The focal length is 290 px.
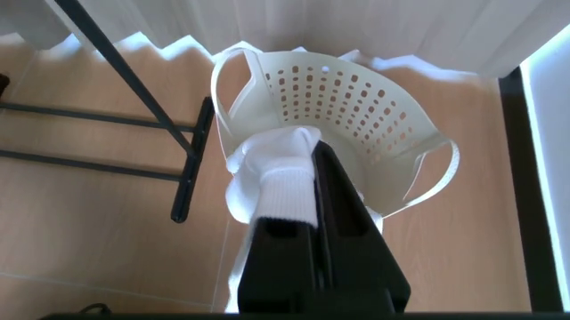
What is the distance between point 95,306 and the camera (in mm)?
736

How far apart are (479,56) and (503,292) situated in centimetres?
65.4

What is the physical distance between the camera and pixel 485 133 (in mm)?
875

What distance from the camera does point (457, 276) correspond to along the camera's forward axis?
2.451ft

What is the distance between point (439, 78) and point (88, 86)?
3.849 ft

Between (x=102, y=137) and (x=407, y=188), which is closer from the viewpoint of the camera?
(x=407, y=188)

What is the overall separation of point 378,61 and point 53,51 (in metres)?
1.143

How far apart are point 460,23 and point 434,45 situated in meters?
0.097

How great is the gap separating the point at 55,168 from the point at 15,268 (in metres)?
0.287

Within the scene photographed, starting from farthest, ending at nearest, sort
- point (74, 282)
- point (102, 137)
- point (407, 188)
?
point (102, 137) → point (74, 282) → point (407, 188)

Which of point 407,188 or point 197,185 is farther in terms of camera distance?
point 197,185

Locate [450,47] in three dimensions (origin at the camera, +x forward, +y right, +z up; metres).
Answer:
(0.841, 0.496, 0.333)

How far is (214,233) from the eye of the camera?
2.599ft

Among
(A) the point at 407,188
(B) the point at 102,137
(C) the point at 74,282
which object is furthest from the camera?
(B) the point at 102,137

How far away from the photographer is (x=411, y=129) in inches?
23.43

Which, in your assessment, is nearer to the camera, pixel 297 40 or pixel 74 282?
pixel 74 282

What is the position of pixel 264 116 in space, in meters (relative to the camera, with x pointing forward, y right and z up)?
(0.745, -0.042, 0.115)

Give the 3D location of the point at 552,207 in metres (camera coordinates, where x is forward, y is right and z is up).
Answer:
(0.677, 0.643, -0.110)

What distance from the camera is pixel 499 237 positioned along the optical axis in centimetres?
77.4

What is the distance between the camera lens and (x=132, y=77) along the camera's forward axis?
20.16 inches

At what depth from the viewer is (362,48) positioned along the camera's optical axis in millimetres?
924

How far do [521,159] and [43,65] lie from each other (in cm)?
154.4

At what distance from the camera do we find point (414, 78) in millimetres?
953
